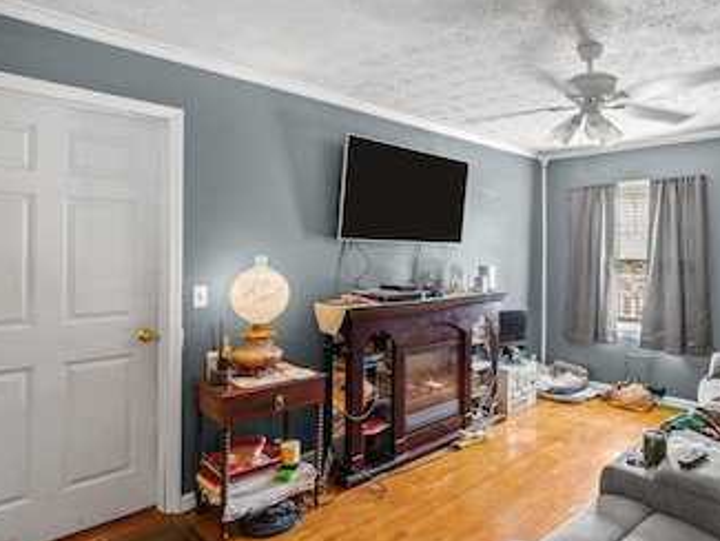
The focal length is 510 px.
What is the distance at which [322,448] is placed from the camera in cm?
303

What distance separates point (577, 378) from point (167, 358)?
360 centimetres

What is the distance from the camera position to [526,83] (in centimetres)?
298

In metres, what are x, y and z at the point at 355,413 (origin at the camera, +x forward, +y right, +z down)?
(3.15, 0.02, 0.85)

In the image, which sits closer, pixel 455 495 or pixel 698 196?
pixel 455 495

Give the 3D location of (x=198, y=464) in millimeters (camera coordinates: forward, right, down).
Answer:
(2946, -805, 1022)

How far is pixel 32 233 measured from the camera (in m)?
2.60

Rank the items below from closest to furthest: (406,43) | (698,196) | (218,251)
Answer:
(406,43) → (218,251) → (698,196)

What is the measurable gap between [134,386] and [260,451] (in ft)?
2.36

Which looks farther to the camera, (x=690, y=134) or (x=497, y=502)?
(x=690, y=134)

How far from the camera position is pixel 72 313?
2716 millimetres

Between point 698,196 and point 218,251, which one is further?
point 698,196

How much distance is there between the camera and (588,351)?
15.8ft

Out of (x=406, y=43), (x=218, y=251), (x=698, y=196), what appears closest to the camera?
(x=406, y=43)

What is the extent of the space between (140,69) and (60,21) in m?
0.36

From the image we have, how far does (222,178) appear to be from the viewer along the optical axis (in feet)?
9.96

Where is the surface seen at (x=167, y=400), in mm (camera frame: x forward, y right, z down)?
(2893, -945, 663)

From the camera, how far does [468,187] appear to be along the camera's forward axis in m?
4.40

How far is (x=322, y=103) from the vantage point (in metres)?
3.40

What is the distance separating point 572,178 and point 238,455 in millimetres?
3963

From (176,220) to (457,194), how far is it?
82.5 inches

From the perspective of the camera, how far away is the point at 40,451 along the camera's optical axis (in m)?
2.67

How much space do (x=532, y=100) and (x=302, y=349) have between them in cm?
227
